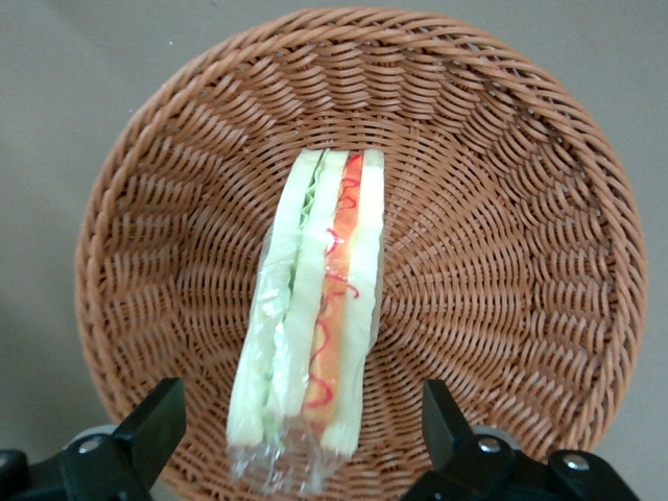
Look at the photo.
in the photo, which way should the gripper shift sideways to get out of the way of the reddish-brown wicker basket near (522, 209)? Left
In relation to the sandwich near (323, 303), is the reddish-brown wicker basket near (522, 209) right or left in the image? Right
Is the reddish-brown wicker basket near (522, 209) at a smaller or larger distance from the camera than the sandwich near (323, 303)? Say closer or farther. Farther
To decrease the distance from the sandwich near (323, 303), which vertical direction in the image should the gripper take? Up
Hey, in this wrist-cam shot, is the sandwich near (323, 303) down or up from the reddish-brown wicker basket near (522, 209)? Down
